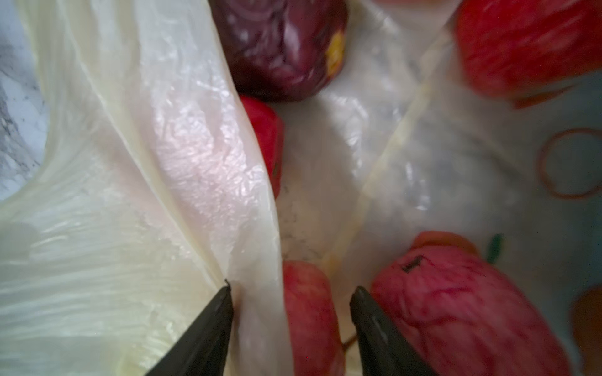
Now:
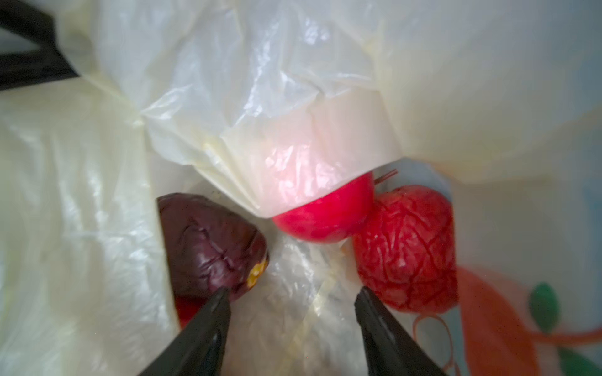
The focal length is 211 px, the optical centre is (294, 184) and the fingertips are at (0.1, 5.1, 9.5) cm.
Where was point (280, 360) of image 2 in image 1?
[354, 199]
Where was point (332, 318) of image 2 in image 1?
[421, 147]
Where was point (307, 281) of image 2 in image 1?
[388, 104]
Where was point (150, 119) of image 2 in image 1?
out of view
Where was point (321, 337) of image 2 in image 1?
[406, 171]
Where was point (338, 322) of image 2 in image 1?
[429, 152]
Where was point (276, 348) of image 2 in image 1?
[347, 185]
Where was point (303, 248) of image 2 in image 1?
[382, 62]
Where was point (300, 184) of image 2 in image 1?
out of view
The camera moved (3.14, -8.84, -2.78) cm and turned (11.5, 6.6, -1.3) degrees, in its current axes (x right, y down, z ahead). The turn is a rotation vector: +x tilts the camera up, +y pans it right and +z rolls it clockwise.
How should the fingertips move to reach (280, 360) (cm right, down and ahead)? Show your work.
Match in image 1: (354, 199)
Lens distortion: small, but non-square pixels can throw off triangulation
Depth by eye ≈ 15.9 cm
Right of the camera ≈ -1.1 cm
Down from the camera ≈ 12.4 cm
Offset = (right, down, depth) - fingertips = (-1.1, 12.4, 15.9) - (0.1, 5.1, 9.5) = (-1.2, 7.3, 6.4) cm
Between the fingers? no
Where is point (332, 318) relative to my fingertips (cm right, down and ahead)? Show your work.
Match in image 1: (421, 147)
Lens distortion: small, but non-square pixels can throw off triangulation
Depth by eye ≈ 16.1 cm
Right of the camera ≈ 2.9 cm
Down from the camera ≈ 9.5 cm
Offset = (right, down, depth) - fingertips = (2.9, 9.5, 16.1) - (0.1, 5.1, 9.5) = (2.8, 4.4, 6.6) cm
Between the fingers? no
